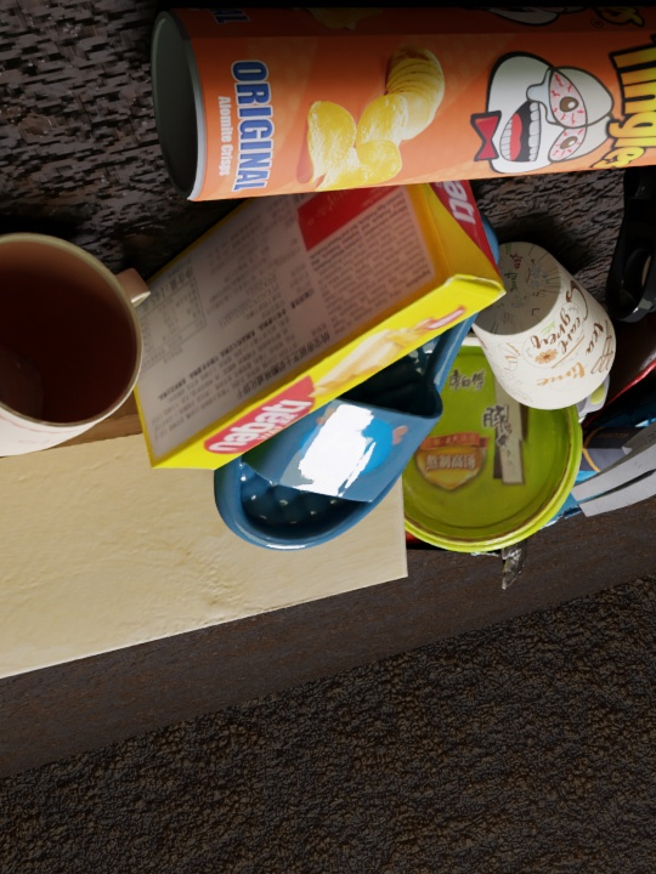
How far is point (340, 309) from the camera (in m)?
0.489
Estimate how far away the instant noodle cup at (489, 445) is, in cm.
77.5
